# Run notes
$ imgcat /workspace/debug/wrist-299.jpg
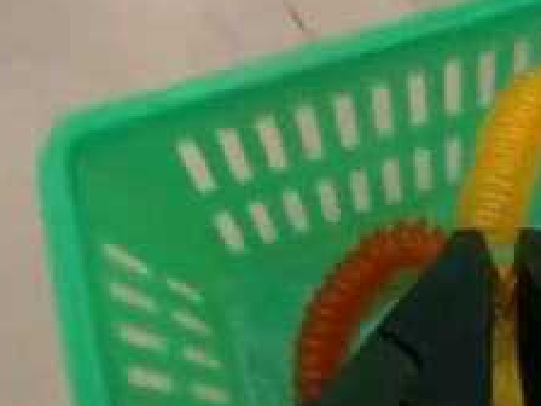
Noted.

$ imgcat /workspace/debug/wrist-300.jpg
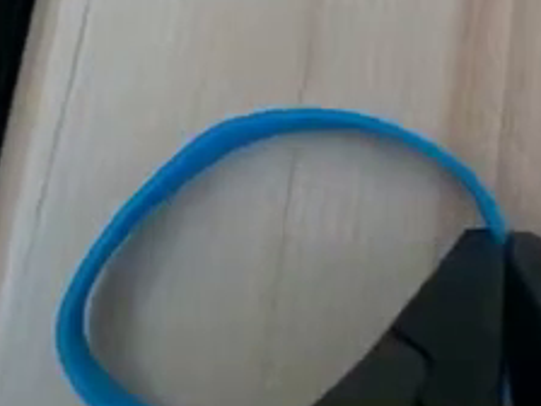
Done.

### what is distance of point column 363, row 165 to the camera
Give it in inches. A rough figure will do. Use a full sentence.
By my estimate, point column 363, row 165 is 4 inches from the camera.

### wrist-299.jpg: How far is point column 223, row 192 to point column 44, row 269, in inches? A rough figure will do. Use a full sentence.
The distance from point column 223, row 192 to point column 44, row 269 is 2 inches.

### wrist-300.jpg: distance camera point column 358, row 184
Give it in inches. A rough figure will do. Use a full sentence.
Looking through the camera, point column 358, row 184 is about 4 inches away.

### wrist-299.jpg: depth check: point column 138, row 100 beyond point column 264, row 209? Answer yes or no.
no

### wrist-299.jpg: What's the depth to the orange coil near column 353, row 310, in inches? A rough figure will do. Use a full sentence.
The distance from the camera to the orange coil near column 353, row 310 is 6 inches.

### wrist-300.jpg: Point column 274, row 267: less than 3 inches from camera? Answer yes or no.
no

